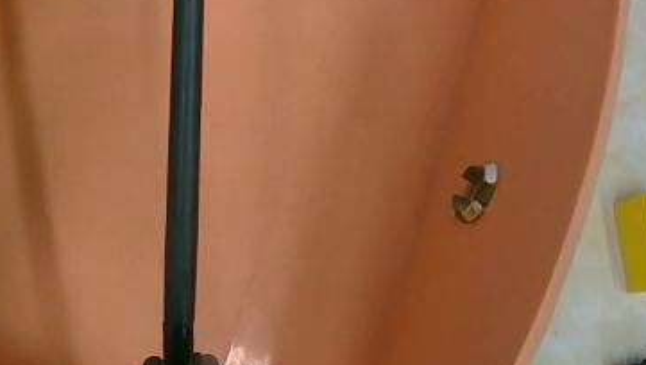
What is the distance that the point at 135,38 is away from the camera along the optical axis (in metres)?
0.209

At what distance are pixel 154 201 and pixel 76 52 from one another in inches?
1.76

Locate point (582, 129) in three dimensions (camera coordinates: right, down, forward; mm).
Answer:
(51, -10, 169)

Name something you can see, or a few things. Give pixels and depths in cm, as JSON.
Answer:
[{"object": "open orange case", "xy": [340, 113], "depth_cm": 22.4}, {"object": "thin black stick", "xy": [185, 113], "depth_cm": 13.6}]

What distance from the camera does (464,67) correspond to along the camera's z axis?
0.239 metres

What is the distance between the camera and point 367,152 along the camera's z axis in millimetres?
224

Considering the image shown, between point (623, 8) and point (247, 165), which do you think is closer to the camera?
point (623, 8)

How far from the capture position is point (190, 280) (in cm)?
14.0

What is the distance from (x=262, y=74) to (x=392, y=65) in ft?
0.127

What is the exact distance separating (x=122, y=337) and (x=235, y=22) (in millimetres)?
93

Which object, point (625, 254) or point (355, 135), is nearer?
point (355, 135)

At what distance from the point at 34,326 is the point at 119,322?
21 millimetres

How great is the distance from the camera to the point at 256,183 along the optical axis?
211 mm

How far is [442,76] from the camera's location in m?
0.237

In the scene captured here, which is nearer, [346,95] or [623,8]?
[623,8]

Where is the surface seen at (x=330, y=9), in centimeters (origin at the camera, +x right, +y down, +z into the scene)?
(0.1, -4.9, 23.1)

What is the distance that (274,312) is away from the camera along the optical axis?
20.4cm

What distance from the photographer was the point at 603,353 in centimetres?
43.4
